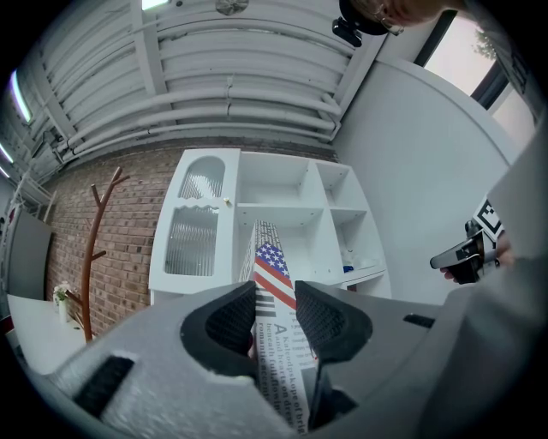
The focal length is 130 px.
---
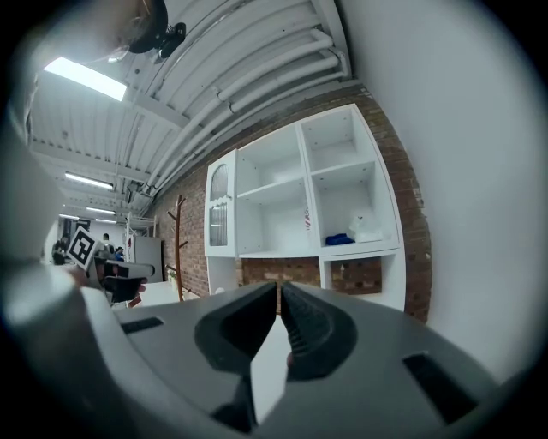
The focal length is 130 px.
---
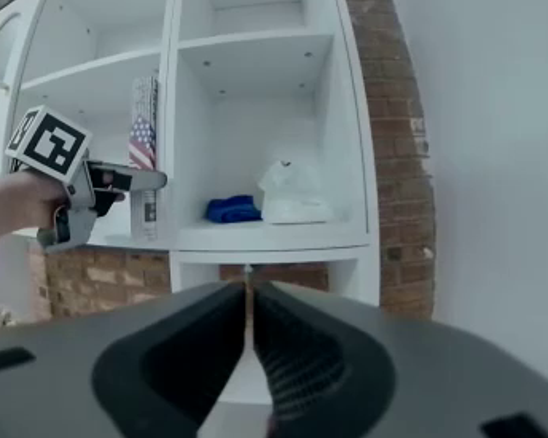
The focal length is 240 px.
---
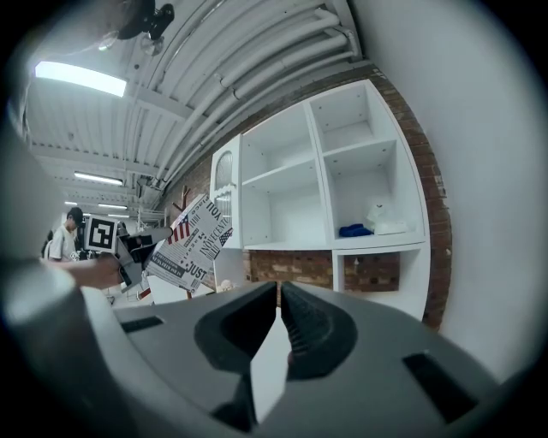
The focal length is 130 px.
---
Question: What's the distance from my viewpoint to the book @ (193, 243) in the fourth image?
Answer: approx. 31.0 cm

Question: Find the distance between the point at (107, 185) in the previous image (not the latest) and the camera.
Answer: approx. 25.7 cm

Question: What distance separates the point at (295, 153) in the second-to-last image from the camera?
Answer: approx. 54.9 cm

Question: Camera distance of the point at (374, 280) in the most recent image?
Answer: approx. 53.0 cm

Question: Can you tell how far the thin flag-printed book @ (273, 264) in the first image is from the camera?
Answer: approx. 12.3 cm

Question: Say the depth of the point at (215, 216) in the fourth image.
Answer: approx. 37.1 cm

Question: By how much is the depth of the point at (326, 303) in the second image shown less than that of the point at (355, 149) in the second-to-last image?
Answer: 25.4 cm

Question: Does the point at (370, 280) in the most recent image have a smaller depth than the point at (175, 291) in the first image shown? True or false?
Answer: false

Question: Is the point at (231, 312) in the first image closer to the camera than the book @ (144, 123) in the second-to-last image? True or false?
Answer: true

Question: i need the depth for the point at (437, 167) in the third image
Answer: approx. 59.8 cm

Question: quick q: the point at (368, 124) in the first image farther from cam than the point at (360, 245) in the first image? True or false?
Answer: true

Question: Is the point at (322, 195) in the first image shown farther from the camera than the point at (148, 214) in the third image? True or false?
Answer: true

